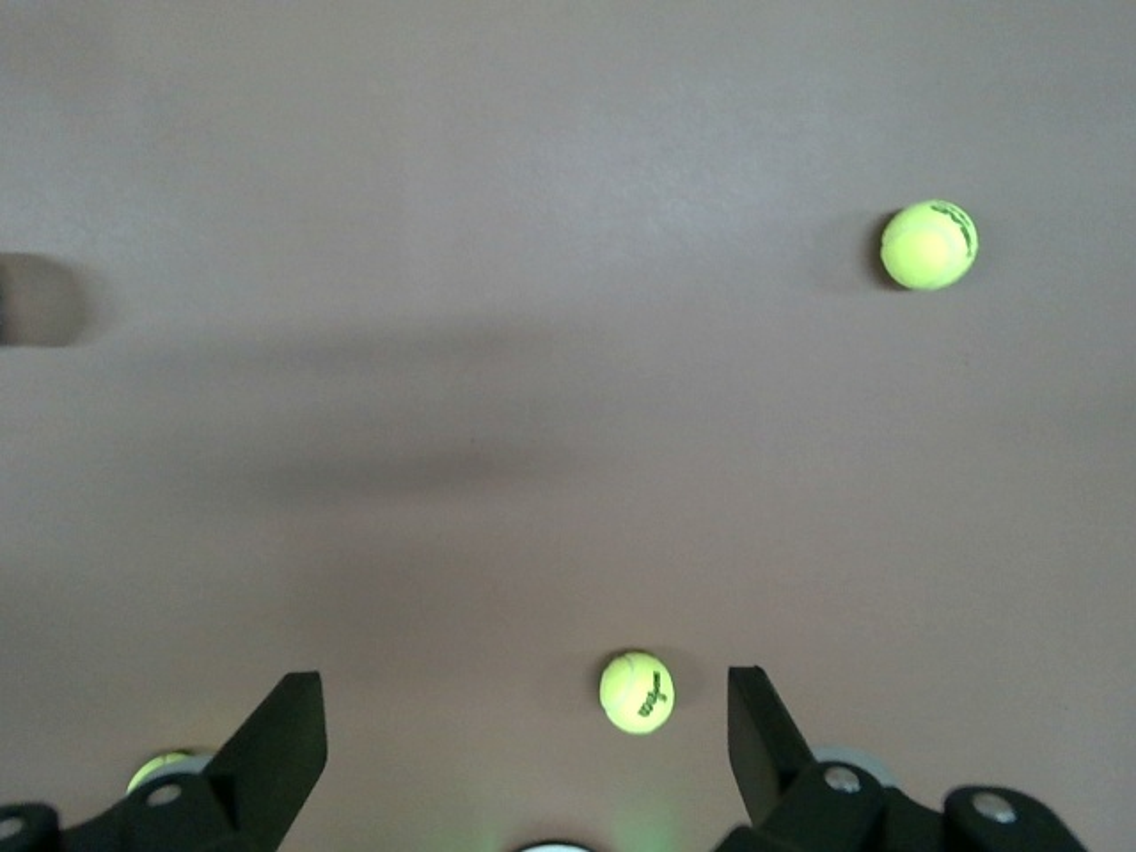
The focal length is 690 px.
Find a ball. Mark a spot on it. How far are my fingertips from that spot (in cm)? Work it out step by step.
Where the fingertips would meet: pixel (527, 678), depth ~ 16.4 cm
Ball: pixel (929, 247), depth ~ 50.6 cm
Forward = object depth - fingertip depth = 50.6 - 16.4 = 34.2 cm
Right of the fingertips ~ 27.6 cm
Down from the fingertips ~ -19.4 cm
Straight-line distance = sqrt(forward**2 + right**2 + down**2) = sqrt(34.2**2 + 27.6**2 + (-19.4)**2) = 48.0 cm
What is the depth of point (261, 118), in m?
0.532
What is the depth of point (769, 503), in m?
0.616
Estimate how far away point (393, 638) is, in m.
0.650
